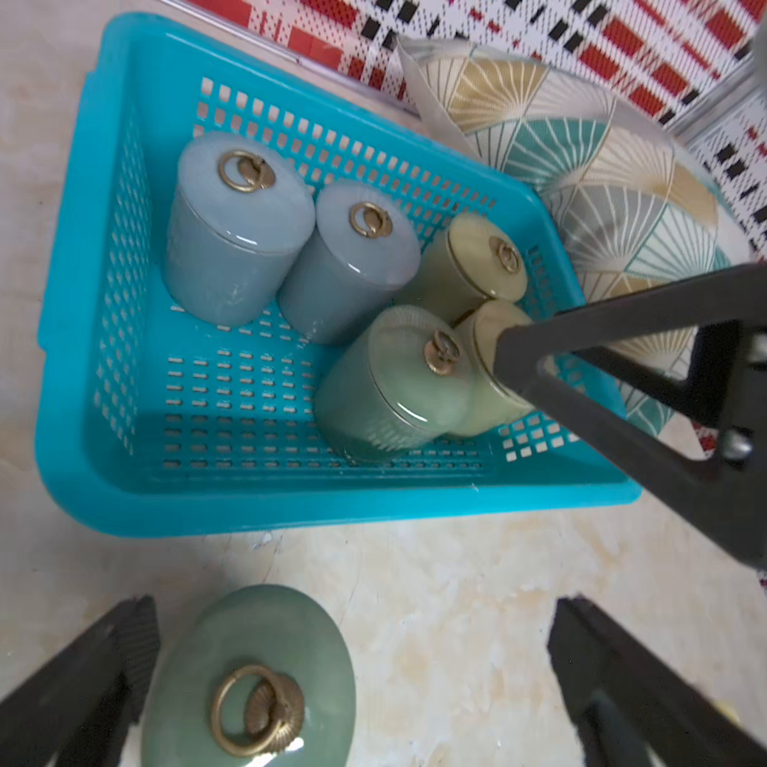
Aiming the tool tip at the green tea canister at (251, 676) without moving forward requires 3 centimeters to the left and 7 centimeters down.
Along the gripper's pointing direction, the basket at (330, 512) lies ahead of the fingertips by 7 centimeters.
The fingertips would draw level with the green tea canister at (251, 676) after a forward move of 3 centimeters.
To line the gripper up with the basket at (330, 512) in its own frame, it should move 1 centimeter to the left and 4 centimeters down.
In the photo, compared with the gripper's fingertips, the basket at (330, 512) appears higher.
